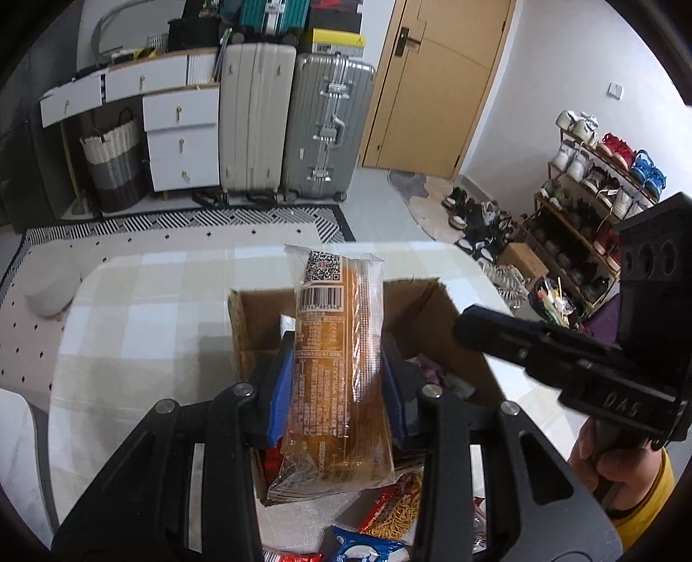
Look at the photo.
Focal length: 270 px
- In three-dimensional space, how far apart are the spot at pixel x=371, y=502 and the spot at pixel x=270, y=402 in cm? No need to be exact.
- 26 cm
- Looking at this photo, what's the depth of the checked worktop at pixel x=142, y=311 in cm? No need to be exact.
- 31 cm
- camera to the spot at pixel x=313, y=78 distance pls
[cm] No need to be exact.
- 92 cm
